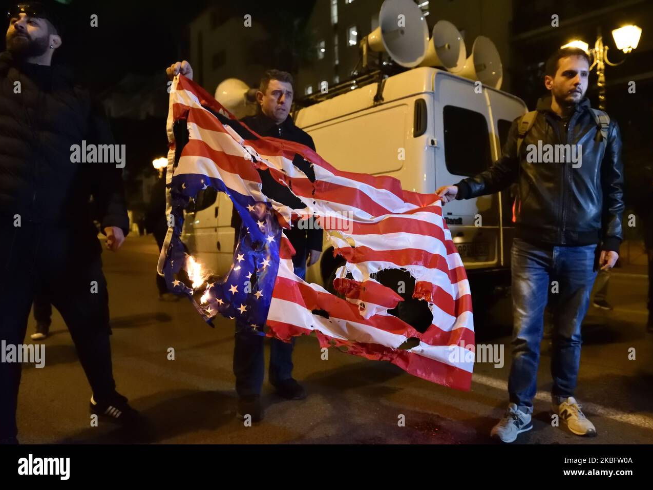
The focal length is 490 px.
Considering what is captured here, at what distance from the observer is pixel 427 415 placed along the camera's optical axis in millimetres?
3320

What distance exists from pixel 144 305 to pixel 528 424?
6.57 m

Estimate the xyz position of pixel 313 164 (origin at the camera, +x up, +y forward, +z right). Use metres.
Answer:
(0.51, 3.10, -0.08)

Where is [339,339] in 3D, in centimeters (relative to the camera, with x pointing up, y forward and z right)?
(-52, 270, 7)

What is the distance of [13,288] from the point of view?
2626mm

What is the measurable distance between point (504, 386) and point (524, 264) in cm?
133

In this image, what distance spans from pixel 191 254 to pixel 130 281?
9.16 m

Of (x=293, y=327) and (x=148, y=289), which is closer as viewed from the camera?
(x=293, y=327)

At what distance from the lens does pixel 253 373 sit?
322 centimetres

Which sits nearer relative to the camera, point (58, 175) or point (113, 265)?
point (58, 175)

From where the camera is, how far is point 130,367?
4.62 metres

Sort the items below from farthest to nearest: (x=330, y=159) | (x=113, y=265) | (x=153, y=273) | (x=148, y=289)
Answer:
(x=113, y=265) → (x=153, y=273) → (x=148, y=289) → (x=330, y=159)

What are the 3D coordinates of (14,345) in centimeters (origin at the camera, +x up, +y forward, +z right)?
(-53, 261, -166)

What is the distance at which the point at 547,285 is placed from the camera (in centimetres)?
306

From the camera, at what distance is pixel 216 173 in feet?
9.27

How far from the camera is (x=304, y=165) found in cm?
309

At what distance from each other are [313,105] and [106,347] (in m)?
4.28

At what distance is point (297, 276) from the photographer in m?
2.97

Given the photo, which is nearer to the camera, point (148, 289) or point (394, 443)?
point (394, 443)

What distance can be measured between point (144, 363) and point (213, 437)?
2.03 m

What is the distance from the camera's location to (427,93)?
478 centimetres

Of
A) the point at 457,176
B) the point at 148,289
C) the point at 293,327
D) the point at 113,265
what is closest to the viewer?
the point at 293,327
